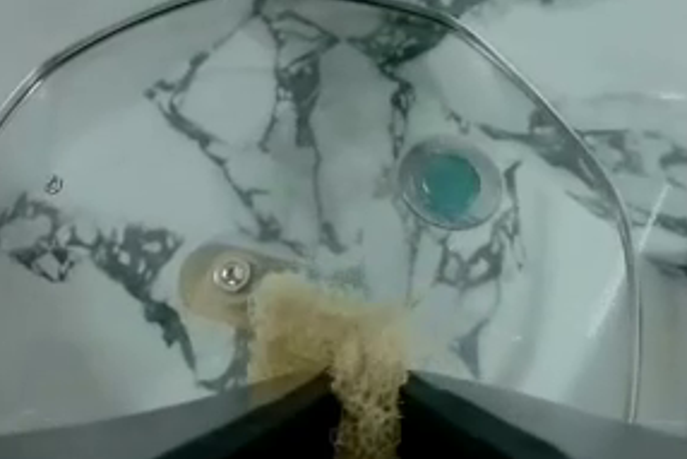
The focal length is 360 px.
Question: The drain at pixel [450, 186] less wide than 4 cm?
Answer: No

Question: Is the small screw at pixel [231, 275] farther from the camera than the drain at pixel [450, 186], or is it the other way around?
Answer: drain

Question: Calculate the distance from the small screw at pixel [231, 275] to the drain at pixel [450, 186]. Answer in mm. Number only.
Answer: 122

